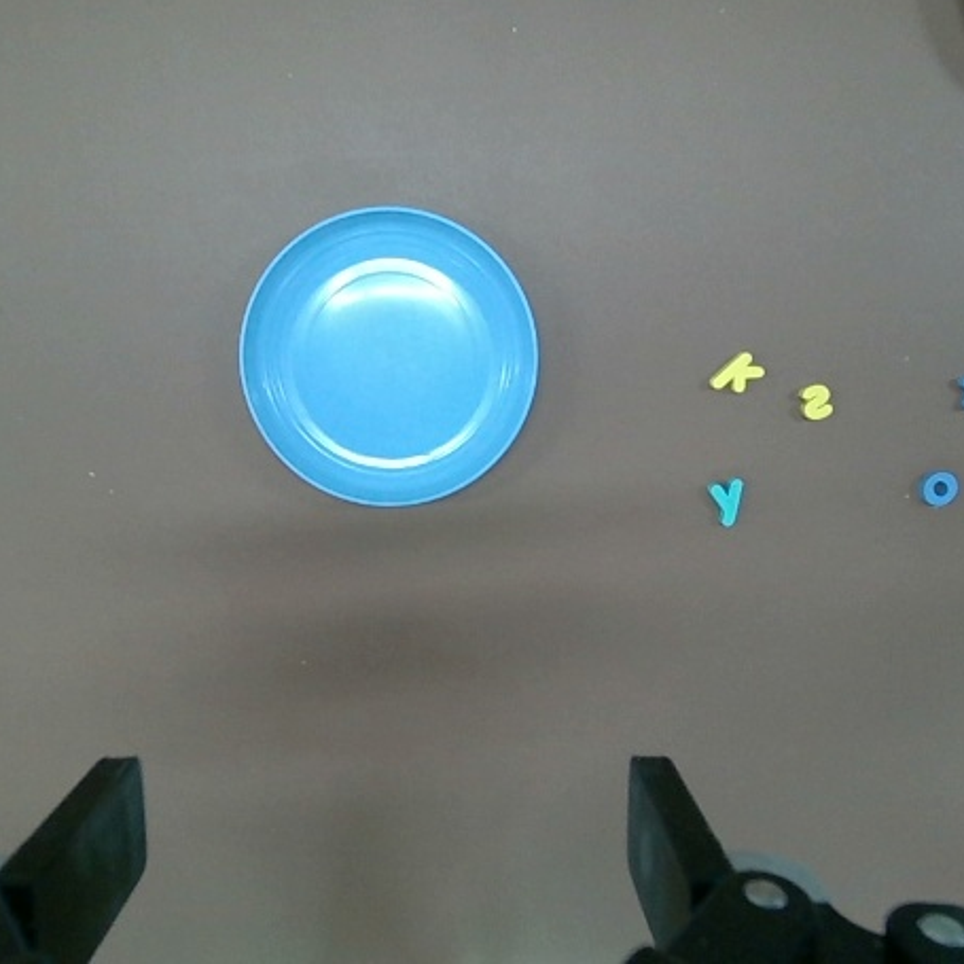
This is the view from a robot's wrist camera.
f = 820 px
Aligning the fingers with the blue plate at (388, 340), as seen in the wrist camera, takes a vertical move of 0.112 m up.
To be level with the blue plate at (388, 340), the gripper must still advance 0.408 m.
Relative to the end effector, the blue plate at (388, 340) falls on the left.
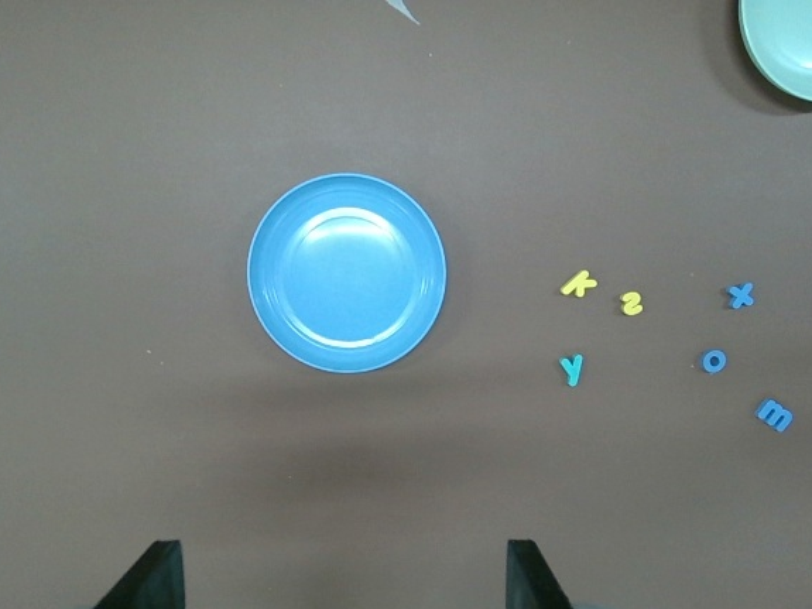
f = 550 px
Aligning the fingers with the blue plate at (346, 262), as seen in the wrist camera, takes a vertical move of 0.112 m up.
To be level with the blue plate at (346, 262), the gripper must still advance 0.408 m.
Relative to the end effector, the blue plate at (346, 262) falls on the left.
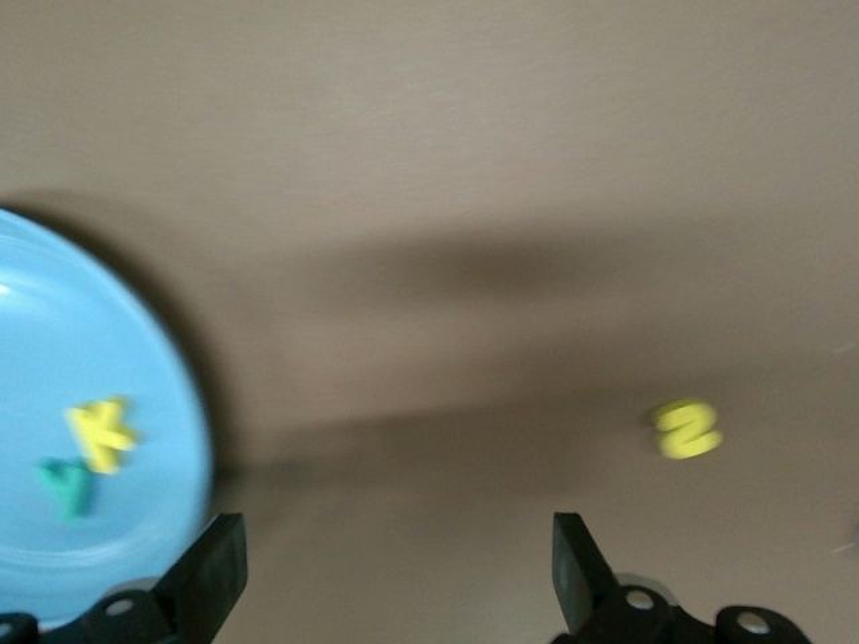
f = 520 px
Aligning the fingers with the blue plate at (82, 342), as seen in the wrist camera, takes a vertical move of 0.050 m up.
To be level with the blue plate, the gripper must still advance 0.065 m.
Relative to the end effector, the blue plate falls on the left.
